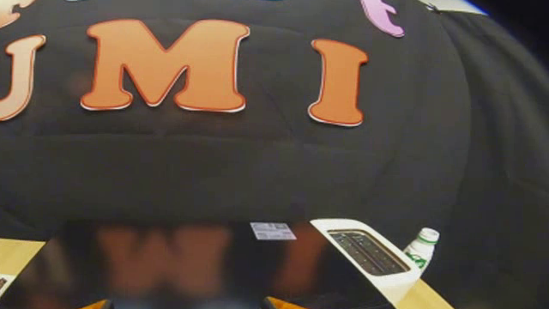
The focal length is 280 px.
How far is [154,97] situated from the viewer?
1.814 feet

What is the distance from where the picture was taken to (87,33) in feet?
1.548

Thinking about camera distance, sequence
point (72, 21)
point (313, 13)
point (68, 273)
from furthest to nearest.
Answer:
1. point (313, 13)
2. point (72, 21)
3. point (68, 273)

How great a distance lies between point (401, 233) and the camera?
870 mm

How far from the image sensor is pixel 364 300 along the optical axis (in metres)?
0.221

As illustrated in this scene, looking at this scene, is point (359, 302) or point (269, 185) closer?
point (359, 302)

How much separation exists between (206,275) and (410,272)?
12.19 inches

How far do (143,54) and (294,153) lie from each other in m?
0.426

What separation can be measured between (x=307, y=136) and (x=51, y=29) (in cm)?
67.6

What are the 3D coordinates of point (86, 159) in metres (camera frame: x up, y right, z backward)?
(0.004, -0.417, -0.532)

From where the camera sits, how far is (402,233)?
871 millimetres

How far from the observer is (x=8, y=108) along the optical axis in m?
0.437

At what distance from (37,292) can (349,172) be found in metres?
0.724

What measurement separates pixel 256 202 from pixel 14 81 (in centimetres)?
69.6

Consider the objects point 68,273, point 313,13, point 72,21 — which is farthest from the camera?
point 313,13

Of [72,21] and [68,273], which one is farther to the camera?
[72,21]

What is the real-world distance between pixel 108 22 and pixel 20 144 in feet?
1.298

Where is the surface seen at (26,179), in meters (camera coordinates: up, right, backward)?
(-0.040, -0.594, -0.488)

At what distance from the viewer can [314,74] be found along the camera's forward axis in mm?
656

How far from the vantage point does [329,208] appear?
2.461 feet

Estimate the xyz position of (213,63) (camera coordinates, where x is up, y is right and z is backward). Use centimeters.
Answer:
(22.9, -11.7, -57.6)

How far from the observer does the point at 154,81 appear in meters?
0.545
